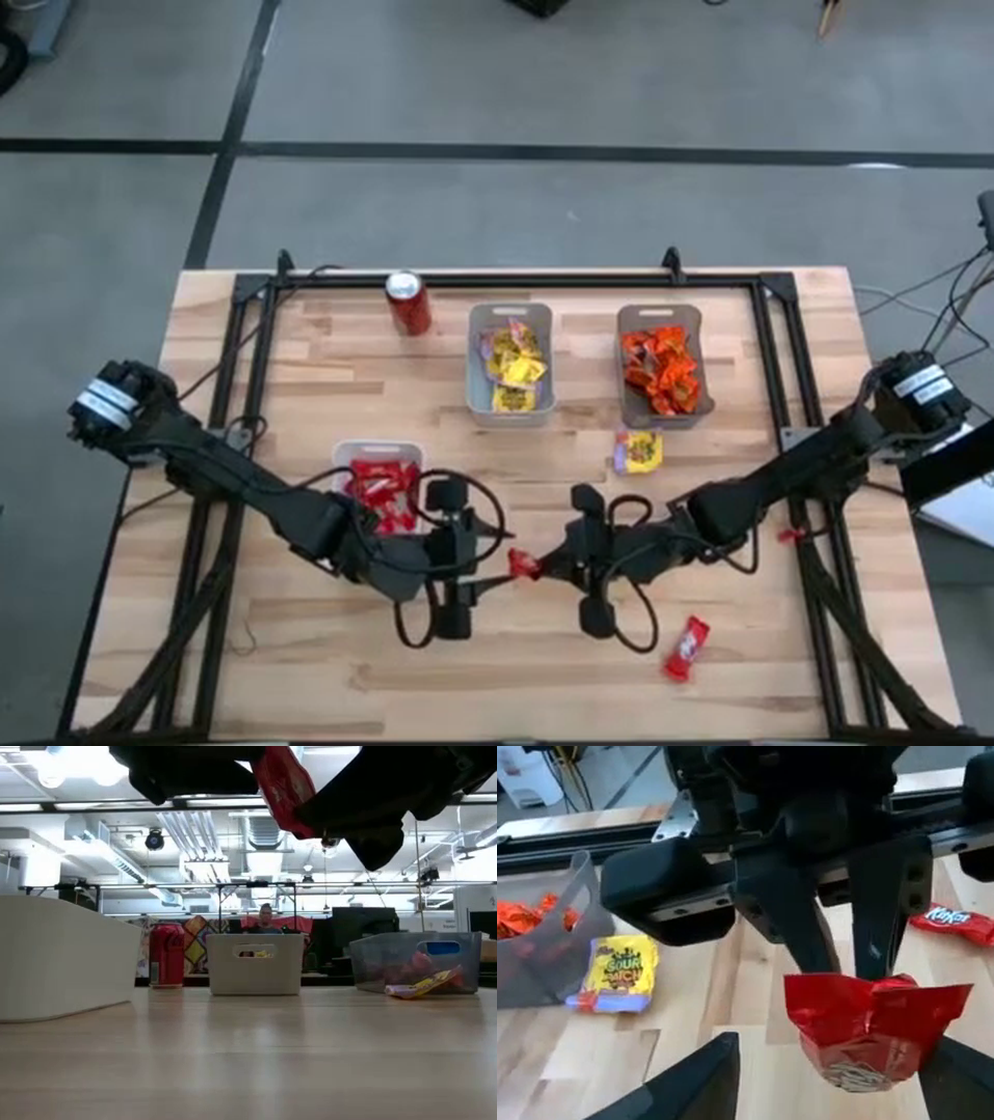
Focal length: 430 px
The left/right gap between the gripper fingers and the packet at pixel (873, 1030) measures 0.3 in to the right.
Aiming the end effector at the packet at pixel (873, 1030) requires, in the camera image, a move up.
